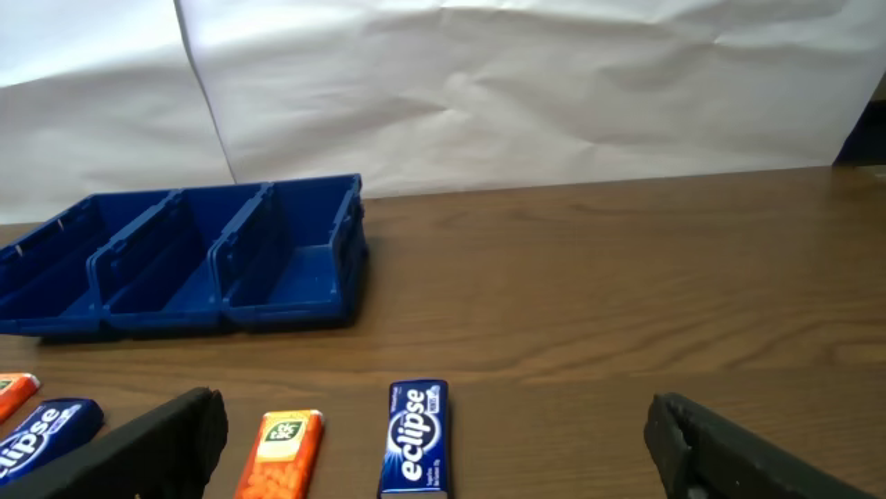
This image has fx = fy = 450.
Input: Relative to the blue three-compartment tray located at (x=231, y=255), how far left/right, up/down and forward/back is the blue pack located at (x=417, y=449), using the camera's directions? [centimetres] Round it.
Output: right 16 centimetres, then down 11 centimetres, then back 11 centimetres
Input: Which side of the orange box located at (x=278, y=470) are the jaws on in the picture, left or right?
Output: right
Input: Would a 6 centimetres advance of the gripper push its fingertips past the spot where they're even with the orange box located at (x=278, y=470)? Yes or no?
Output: no
